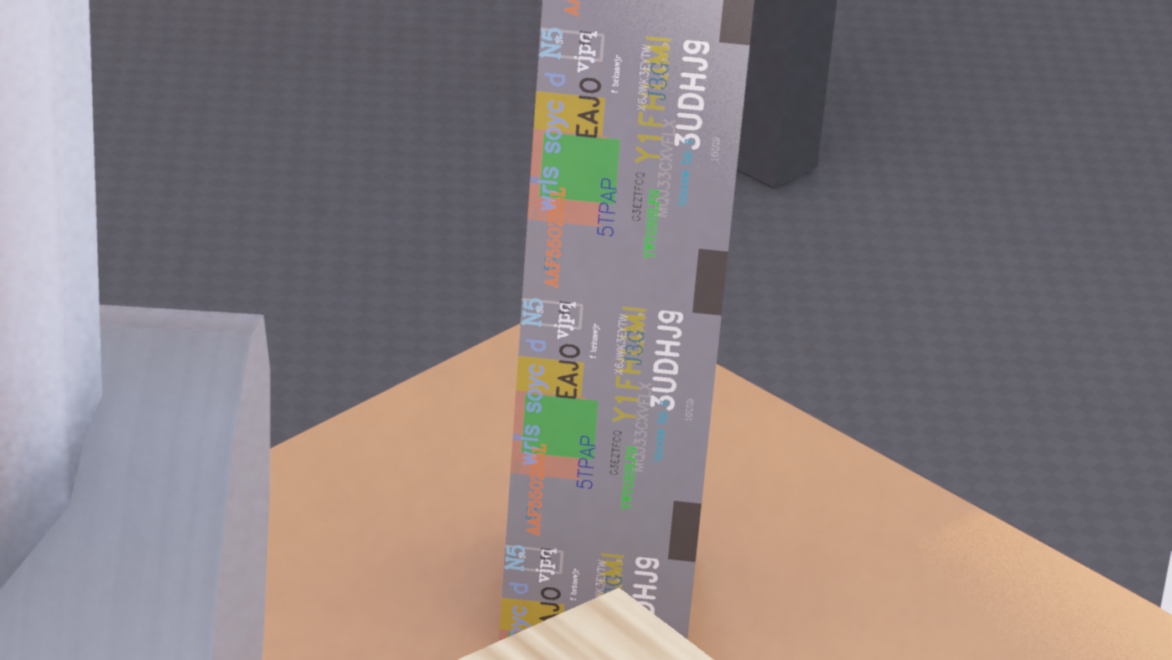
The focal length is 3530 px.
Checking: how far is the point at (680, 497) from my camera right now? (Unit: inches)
29
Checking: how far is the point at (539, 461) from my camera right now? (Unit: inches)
29
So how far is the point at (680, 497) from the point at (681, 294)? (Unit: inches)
2
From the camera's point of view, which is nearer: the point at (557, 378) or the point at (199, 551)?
point at (199, 551)
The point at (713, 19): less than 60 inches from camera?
Yes.
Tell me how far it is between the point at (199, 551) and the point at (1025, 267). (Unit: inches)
76
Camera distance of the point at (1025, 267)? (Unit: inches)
92
